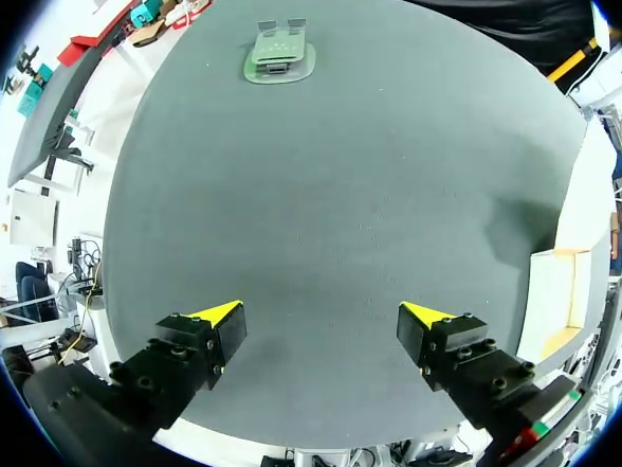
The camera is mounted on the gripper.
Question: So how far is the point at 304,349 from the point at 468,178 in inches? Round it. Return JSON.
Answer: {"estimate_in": 9}

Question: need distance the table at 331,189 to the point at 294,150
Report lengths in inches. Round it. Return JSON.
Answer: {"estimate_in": 2}

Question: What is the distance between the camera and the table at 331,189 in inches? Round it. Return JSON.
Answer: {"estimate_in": 7}

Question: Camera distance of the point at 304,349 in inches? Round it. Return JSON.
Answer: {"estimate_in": 7}

